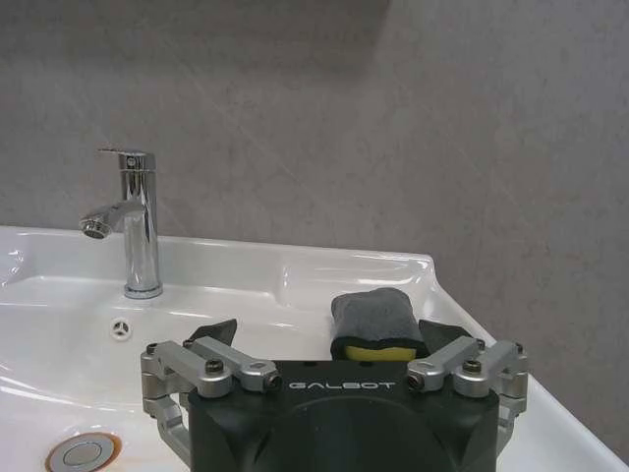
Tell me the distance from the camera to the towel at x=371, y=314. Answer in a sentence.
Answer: As far as I can tell, the towel at x=371, y=314 is 14.8 inches from the camera.
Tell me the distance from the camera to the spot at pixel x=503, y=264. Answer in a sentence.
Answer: As far as I can tell, the spot at pixel x=503, y=264 is 22.6 inches from the camera.
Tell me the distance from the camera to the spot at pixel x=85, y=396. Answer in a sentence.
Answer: As far as I can tell, the spot at pixel x=85, y=396 is 17.9 inches from the camera.
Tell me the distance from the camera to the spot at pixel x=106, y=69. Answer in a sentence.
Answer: As far as I can tell, the spot at pixel x=106, y=69 is 21.0 inches from the camera.
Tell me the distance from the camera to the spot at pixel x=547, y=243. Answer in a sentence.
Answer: As far as I can tell, the spot at pixel x=547, y=243 is 22.4 inches from the camera.
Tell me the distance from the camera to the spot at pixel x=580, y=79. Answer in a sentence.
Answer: As far as I can tell, the spot at pixel x=580, y=79 is 20.8 inches from the camera.
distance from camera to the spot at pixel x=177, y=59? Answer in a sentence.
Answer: In this image, the depth of the spot at pixel x=177, y=59 is roughly 20.9 inches.
